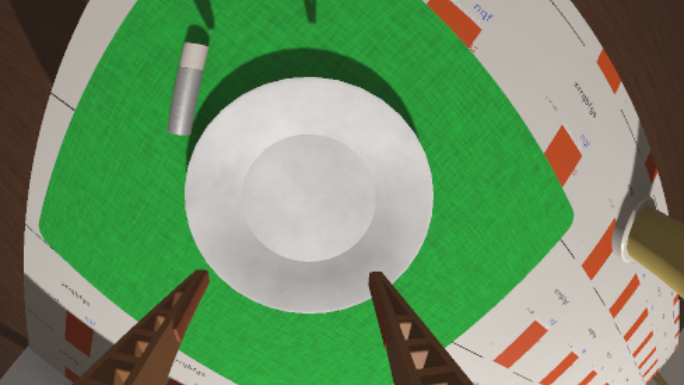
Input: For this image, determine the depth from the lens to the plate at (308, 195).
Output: 22.2 centimetres
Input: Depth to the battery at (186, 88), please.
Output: 17.8 centimetres
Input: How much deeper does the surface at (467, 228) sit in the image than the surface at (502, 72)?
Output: 3.7 centimetres
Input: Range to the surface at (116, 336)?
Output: 25.6 centimetres
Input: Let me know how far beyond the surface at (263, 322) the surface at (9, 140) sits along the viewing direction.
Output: 41.3 centimetres
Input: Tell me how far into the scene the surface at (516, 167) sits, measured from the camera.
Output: 23.4 centimetres
